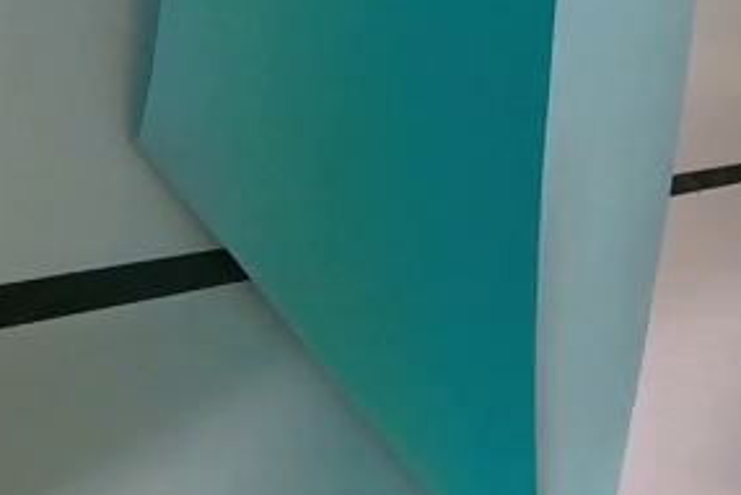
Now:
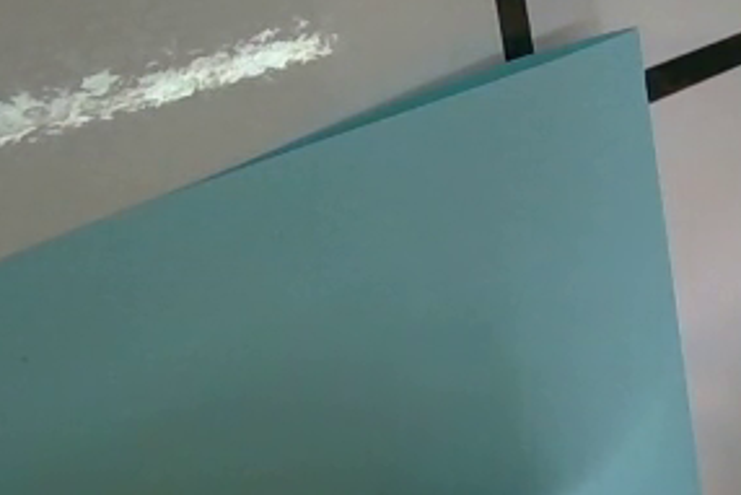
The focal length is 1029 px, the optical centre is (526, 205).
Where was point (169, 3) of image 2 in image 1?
out of view
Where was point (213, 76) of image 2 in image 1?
out of view
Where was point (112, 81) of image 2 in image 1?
out of view
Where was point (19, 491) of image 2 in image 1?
out of view
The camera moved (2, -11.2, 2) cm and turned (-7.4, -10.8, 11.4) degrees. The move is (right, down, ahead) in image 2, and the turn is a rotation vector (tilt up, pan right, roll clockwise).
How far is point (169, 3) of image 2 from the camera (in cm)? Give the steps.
Match in image 1: out of view, so can't triangulate
Depth by eye ≈ 7.6 cm
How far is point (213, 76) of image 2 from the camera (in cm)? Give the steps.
Match in image 1: out of view, so can't triangulate
Depth by eye ≈ 7.9 cm
